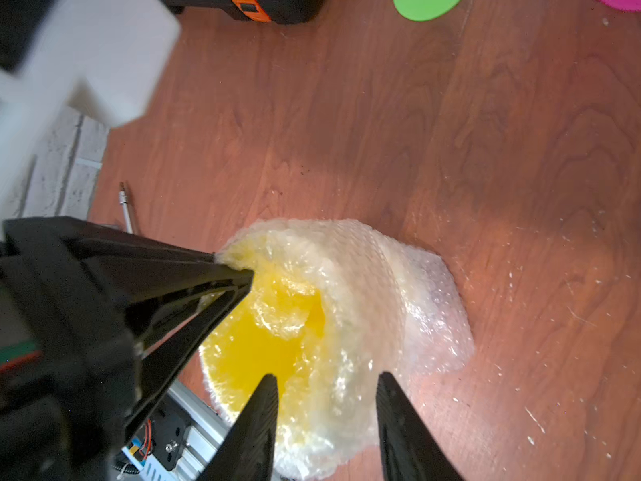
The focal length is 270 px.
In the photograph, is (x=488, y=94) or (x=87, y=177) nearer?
(x=488, y=94)

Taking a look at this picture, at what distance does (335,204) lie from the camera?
11.29 inches

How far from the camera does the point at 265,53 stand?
33.3 cm

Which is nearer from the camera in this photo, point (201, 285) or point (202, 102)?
point (201, 285)

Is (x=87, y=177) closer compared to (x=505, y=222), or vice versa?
(x=505, y=222)

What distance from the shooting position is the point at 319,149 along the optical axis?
0.297 m

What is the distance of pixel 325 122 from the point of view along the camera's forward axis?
0.295 metres

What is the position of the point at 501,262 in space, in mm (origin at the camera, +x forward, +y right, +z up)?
(223, 154, -17)

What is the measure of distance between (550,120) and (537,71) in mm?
42

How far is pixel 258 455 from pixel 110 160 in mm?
534

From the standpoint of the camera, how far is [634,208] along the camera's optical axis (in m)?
0.190

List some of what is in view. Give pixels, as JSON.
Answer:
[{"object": "yellow goblet", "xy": [266, 342]}]

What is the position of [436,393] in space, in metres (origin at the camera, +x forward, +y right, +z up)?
(0.240, 0.104, -0.128)

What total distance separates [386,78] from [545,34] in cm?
13.3

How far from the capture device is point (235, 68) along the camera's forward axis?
35.3 cm

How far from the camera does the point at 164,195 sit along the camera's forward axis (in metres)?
0.396

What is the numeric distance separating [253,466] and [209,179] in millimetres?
345

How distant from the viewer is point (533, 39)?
0.723ft
